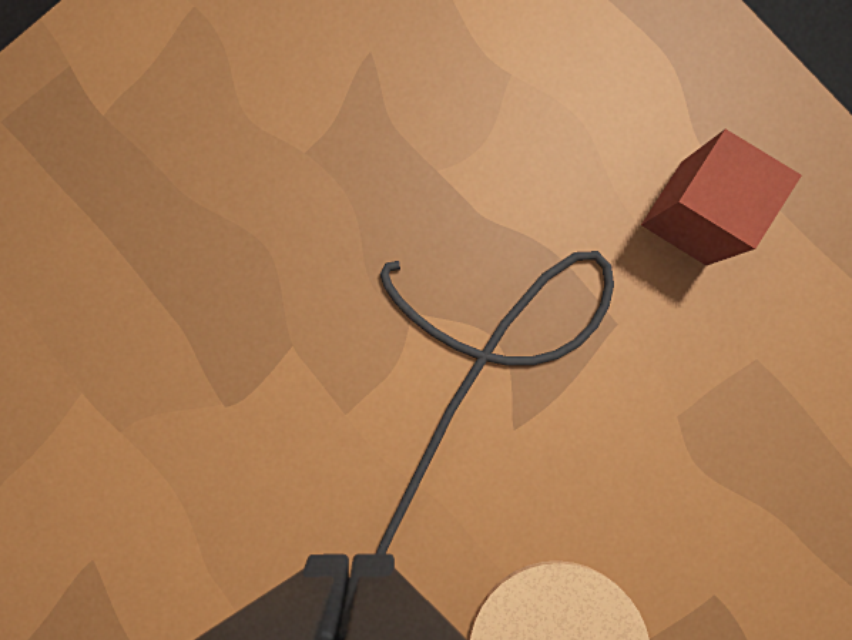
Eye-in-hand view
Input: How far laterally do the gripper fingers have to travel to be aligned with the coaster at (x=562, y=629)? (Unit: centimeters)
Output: right by 8.9 cm
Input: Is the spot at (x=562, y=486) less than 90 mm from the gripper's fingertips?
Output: no
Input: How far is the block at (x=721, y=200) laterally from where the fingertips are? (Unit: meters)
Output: right by 0.151 m
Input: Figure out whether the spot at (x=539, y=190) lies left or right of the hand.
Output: right
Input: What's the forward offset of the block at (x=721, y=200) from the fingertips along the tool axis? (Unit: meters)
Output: 0.133 m
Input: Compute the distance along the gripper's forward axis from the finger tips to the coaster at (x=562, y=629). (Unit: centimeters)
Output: 14.7 cm
